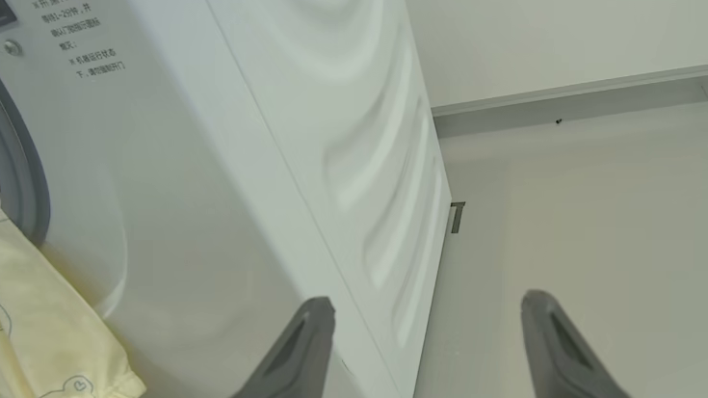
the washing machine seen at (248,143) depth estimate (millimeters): 319
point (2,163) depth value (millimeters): 373
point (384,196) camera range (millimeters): 535
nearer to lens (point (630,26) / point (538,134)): point (630,26)
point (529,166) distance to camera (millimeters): 901
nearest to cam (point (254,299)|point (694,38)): point (254,299)
